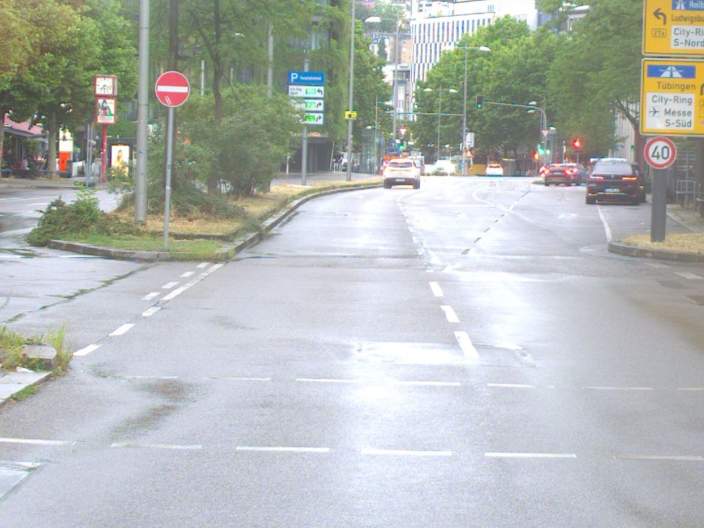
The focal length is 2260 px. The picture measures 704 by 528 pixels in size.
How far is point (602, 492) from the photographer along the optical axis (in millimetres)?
11407

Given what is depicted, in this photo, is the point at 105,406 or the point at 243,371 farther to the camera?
the point at 243,371

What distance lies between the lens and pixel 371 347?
1985 cm

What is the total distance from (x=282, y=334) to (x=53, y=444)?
8753 mm

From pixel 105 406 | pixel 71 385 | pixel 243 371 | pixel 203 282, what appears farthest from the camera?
pixel 203 282

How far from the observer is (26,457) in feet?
39.7

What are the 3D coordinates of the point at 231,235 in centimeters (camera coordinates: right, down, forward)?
(-225, -52, 4224)

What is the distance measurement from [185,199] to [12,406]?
3446 centimetres

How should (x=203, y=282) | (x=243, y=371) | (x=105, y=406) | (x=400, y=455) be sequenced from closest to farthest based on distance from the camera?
(x=400, y=455)
(x=105, y=406)
(x=243, y=371)
(x=203, y=282)

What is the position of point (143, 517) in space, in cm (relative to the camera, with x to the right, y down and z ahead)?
(-95, 114, 1030)

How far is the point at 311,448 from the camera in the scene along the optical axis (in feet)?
41.8

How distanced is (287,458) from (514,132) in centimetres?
2989

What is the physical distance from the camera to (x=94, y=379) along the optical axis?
1666cm

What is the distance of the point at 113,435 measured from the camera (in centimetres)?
1318

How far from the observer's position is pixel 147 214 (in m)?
48.2

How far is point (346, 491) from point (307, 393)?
4.64 meters

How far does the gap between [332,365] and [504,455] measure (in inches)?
214

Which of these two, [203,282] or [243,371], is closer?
[243,371]

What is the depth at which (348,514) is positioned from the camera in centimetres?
1038

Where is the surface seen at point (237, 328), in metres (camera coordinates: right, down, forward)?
(-1.12, 0.63, 22.15)

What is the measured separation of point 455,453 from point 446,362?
19.4 ft

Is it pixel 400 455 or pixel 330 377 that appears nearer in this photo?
pixel 400 455

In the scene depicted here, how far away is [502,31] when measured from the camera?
41928 millimetres
